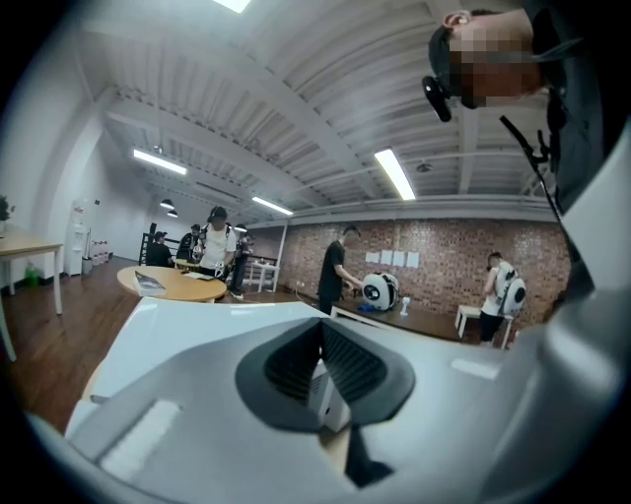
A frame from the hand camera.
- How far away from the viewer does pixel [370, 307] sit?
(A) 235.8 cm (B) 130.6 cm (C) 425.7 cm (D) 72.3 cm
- (B)
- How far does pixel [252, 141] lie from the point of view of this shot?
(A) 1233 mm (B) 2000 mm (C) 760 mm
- (B)
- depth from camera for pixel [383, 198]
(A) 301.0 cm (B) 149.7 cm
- (A)
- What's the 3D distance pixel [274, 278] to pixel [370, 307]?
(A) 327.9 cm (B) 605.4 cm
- (A)
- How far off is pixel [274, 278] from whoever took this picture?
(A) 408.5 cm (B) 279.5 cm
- (A)
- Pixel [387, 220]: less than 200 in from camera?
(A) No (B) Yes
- (B)
